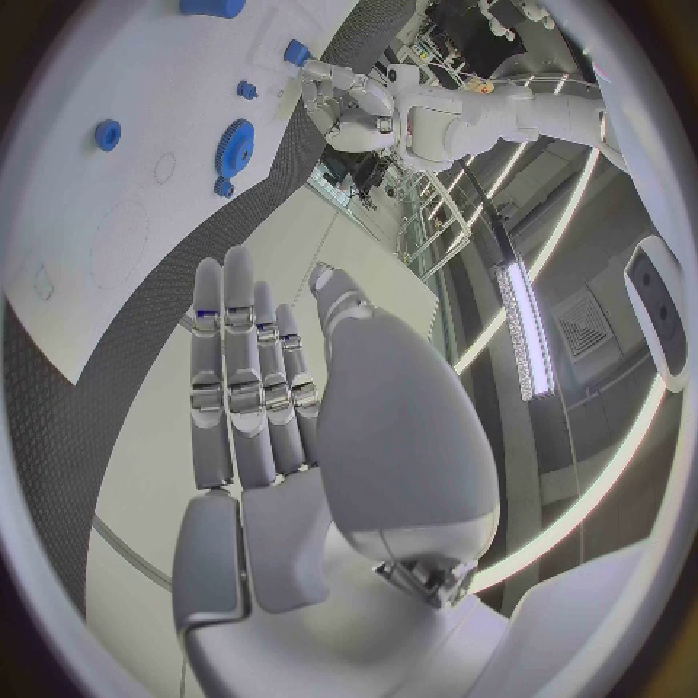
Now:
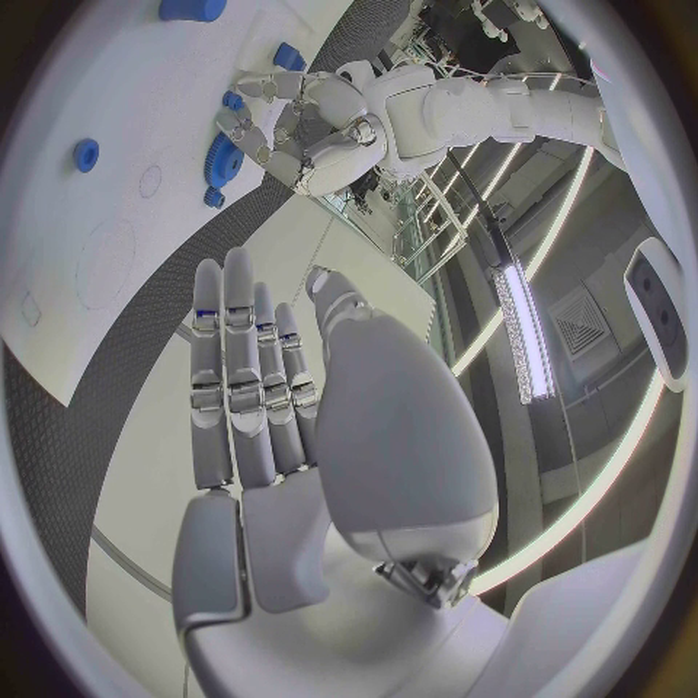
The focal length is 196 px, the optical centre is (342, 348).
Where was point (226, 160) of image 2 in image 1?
[236, 151]
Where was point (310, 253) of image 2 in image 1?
[313, 250]
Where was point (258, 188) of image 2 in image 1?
[265, 180]
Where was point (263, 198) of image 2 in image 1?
[270, 190]
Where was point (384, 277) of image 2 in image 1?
[388, 272]
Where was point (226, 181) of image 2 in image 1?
[235, 171]
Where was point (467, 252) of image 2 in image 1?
[471, 250]
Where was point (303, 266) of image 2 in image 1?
[305, 264]
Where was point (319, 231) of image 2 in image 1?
[323, 226]
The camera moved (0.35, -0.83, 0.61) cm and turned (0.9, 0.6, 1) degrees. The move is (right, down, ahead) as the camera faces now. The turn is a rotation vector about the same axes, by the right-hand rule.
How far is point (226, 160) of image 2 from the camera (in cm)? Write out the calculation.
In image 1: (236, 151)
Lens distortion: too large to triangulate
Depth by eye ≈ 15.0 cm
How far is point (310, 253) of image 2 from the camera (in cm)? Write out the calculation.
In image 1: (313, 250)
Lens distortion: too large to triangulate
Depth by eye ≈ 108.1 cm
